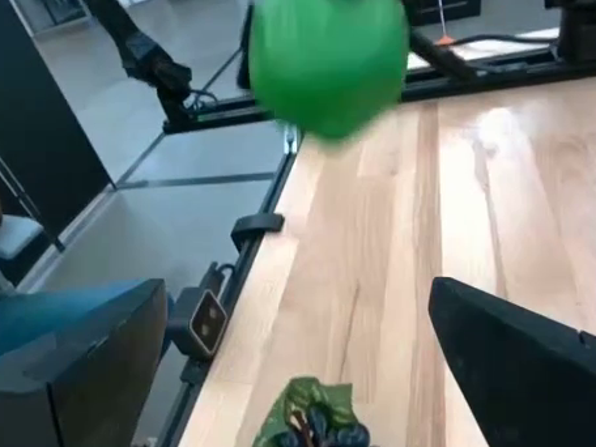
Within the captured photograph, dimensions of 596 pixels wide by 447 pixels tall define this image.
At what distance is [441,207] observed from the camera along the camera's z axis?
0.439 m

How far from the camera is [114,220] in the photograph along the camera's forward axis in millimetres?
2154

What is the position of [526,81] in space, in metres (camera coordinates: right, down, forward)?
(0.293, -0.184, 0.573)

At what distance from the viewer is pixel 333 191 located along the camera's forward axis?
1.650ft

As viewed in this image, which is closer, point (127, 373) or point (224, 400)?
point (127, 373)

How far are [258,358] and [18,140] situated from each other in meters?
2.016

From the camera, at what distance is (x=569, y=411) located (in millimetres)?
69

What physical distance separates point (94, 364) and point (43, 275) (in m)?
2.215

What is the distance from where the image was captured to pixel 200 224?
6.406 ft

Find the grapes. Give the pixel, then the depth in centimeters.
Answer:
[314, 426], 25.8 centimeters

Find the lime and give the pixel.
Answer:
(331, 50)

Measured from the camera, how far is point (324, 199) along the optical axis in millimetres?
494

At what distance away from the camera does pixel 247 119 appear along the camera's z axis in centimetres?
70.4

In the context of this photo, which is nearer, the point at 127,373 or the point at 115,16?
the point at 127,373

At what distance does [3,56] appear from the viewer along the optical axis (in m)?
1.768

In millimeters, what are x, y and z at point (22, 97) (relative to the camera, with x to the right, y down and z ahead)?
(-1302, -598, 1863)

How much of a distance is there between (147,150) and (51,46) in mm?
3626

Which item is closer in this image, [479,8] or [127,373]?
[127,373]

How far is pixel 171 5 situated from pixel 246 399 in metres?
5.969
